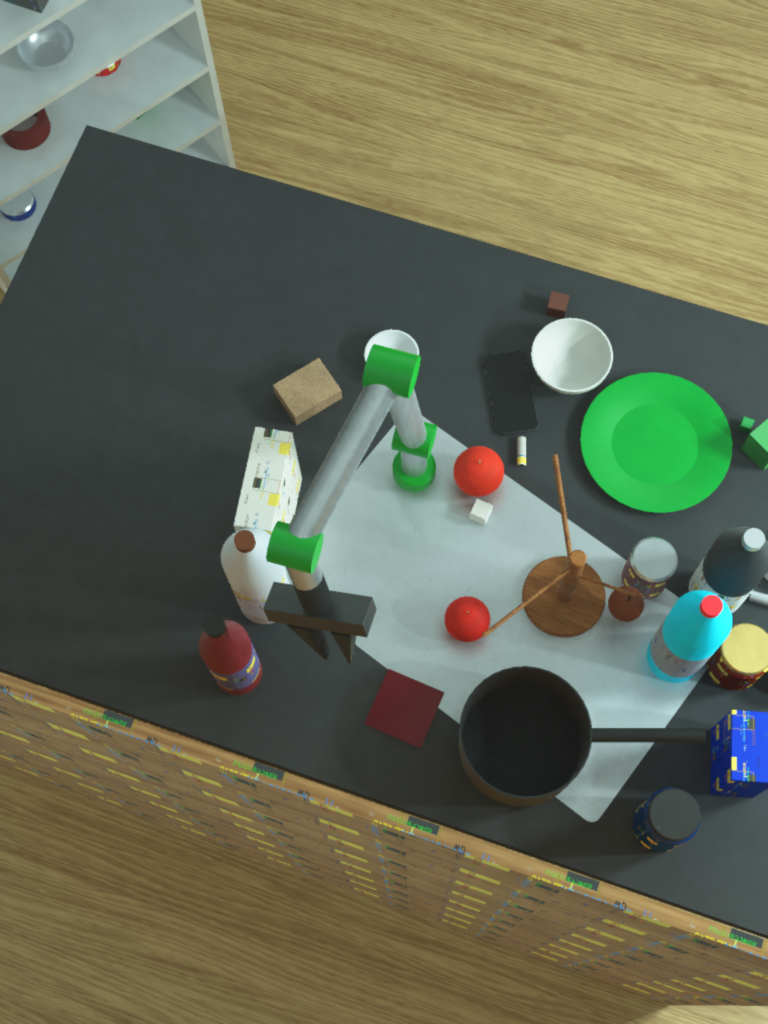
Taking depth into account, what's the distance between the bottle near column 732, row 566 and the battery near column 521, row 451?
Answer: 0.46 m.
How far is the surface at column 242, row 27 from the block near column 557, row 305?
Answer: 1.75 m.
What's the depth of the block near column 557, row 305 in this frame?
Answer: 2.47 m.
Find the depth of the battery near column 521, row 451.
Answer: 2.40 m.
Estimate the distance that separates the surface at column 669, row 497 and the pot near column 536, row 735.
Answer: 0.46 m.
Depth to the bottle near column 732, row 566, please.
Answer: 2.08 m.
